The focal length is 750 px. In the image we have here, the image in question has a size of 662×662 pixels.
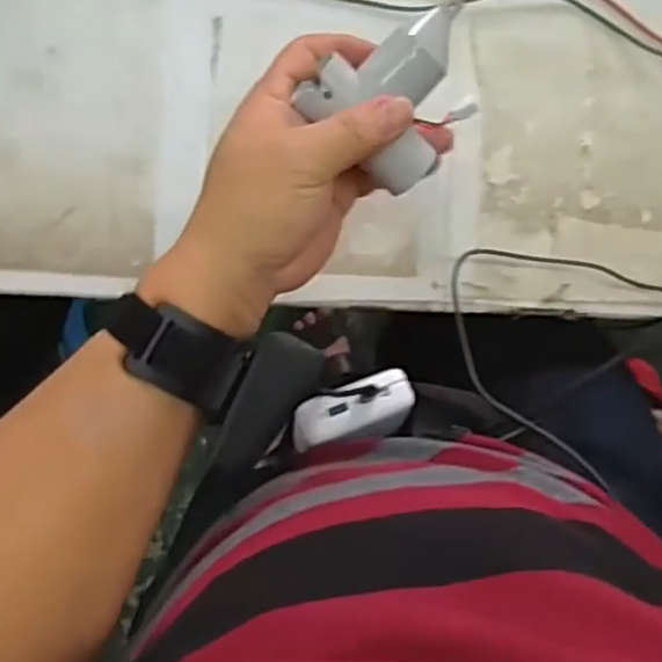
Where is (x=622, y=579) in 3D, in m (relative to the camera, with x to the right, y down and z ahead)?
(0.117, 0.097, 0.311)

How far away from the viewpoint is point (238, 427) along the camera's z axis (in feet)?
1.208

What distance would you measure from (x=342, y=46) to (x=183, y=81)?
0.225m

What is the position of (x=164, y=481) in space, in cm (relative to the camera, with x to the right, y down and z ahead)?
(-7.5, 6.6, 36.7)

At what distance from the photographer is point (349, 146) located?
0.345 m

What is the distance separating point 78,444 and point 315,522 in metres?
0.105

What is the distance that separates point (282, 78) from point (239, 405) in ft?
0.530

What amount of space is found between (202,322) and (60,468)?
85mm

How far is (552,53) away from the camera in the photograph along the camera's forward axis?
0.556 m

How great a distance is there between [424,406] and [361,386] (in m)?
0.060

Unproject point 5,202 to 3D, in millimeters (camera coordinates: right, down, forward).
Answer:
(-241, -100, 574)

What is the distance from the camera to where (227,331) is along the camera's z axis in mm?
373

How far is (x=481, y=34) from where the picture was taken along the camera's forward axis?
0.553 m

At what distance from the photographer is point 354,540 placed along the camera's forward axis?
1.104ft

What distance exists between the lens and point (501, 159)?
0.568 metres

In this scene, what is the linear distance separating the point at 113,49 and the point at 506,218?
0.328 meters

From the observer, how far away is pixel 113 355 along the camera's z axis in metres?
0.354

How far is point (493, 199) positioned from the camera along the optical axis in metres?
0.575
